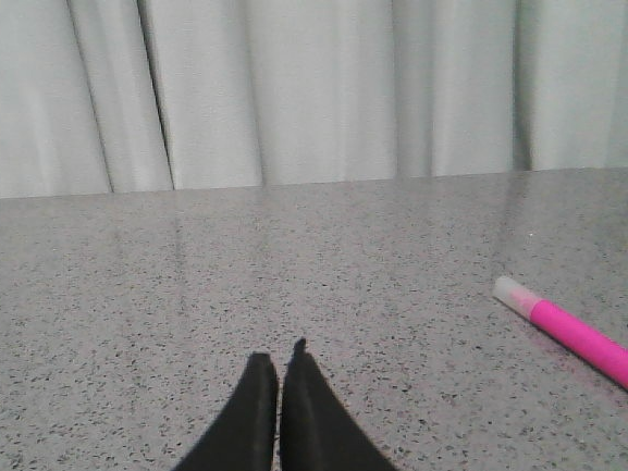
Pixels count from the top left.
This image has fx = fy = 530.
the pen at (600,350) camera range - 26.6cm
the pen at (600,350) lateral displacement - 15.9cm to the right
